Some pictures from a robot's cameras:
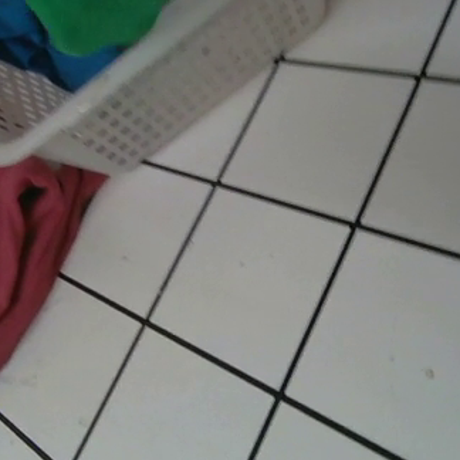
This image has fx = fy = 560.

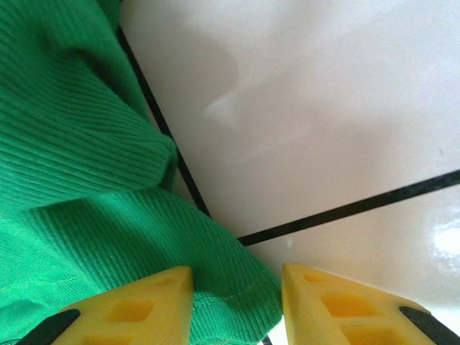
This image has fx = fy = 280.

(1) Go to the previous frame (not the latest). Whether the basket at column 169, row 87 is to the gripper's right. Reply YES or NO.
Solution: NO
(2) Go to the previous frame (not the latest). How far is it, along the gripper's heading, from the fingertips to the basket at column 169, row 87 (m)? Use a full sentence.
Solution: The gripper's remaining advance to be level with the basket at column 169, row 87 is 0.269 m.
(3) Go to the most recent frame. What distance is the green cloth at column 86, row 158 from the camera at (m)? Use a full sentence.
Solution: The green cloth at column 86, row 158 sits 0.077 m from the camera.
